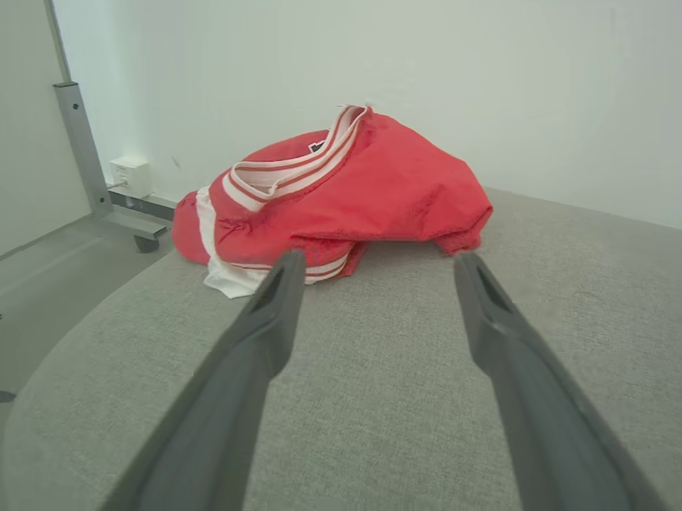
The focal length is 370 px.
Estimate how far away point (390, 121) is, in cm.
41.8
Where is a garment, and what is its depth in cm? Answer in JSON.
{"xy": [350, 190], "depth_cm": 31.4}
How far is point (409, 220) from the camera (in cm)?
31.1
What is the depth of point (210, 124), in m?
0.871
